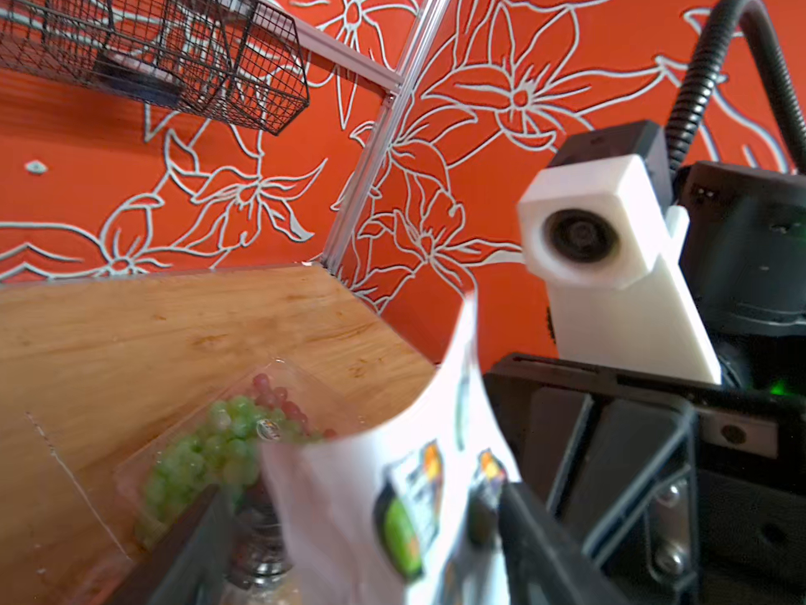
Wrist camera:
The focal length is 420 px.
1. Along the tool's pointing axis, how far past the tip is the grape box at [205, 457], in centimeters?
The grape box at [205, 457] is 17.8 cm ahead.
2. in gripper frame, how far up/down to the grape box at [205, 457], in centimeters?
Move the gripper 19.7 cm down.
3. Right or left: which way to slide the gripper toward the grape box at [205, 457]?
Easy: left.
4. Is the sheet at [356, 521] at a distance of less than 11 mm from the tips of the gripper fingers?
no
